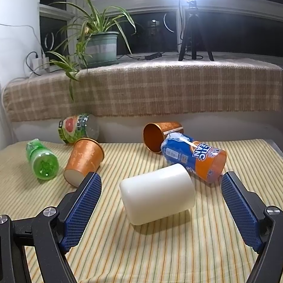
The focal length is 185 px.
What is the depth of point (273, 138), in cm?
50.4
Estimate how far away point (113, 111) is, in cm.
48.6
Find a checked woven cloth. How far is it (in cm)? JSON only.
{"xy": [165, 90], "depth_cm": 45.9}
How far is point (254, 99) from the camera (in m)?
0.455
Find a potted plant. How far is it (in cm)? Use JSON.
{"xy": [98, 41], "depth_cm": 52.4}
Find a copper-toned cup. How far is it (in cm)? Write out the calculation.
Position in the image: (157, 135)
Edge pixels: (145, 145), (173, 121)
Size in pixels = sqrt((173 - 145)^2 + (145 - 121)^2) = 37 px
Physical size ≈ 8.8 cm
Depth = focal length * physical size / size in pixels = 185 * 8.8 / 37 = 44.0 cm
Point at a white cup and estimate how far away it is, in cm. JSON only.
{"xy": [157, 197], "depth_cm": 22.2}
